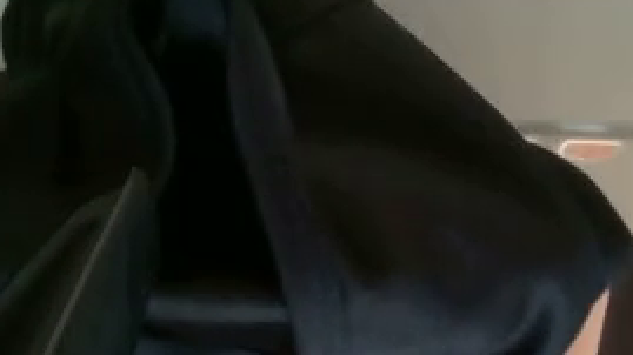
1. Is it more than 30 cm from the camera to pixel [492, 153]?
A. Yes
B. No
B
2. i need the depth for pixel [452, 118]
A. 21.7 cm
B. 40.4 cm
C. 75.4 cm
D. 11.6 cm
A
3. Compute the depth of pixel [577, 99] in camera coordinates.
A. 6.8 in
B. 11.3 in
B
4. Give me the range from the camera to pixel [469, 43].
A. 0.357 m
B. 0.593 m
A
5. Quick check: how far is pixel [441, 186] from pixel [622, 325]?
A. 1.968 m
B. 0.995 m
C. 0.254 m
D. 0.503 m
D
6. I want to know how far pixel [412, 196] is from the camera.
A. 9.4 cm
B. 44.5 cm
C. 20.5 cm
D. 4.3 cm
C
